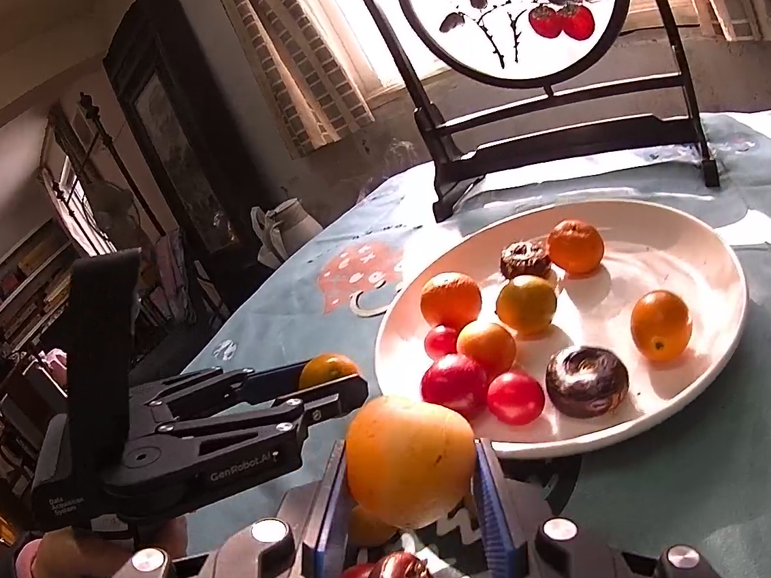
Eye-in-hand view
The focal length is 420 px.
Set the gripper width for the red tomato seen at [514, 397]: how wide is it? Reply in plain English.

About 0.031 metres across.

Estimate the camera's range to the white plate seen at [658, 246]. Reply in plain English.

0.282 metres from the camera.

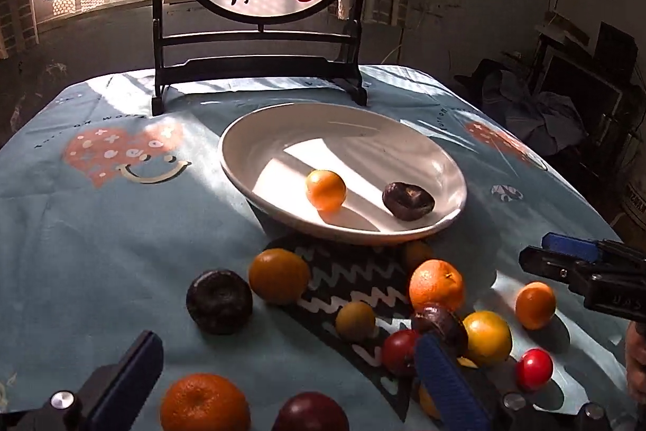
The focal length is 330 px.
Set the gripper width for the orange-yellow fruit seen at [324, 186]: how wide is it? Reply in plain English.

About 0.034 metres across.

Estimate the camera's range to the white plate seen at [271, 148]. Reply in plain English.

0.358 metres from the camera.

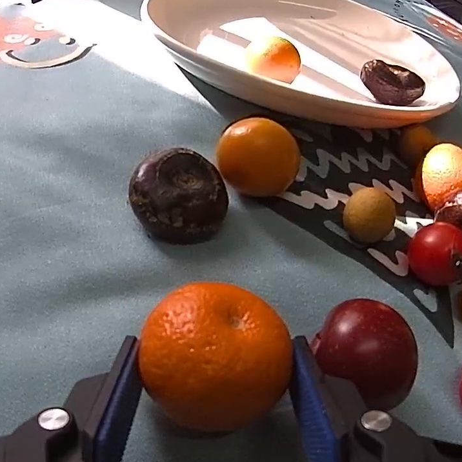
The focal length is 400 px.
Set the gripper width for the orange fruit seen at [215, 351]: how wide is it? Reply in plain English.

About 0.042 metres across.

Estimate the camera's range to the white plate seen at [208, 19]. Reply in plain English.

0.310 metres from the camera.

